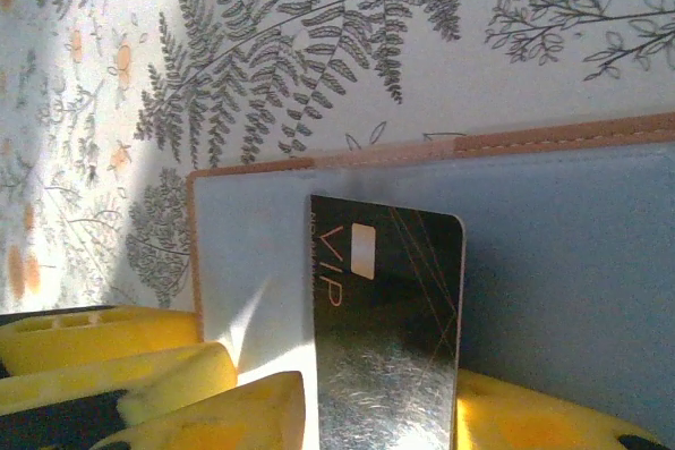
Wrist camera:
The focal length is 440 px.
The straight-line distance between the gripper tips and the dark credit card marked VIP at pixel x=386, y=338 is 1.3 centimeters.
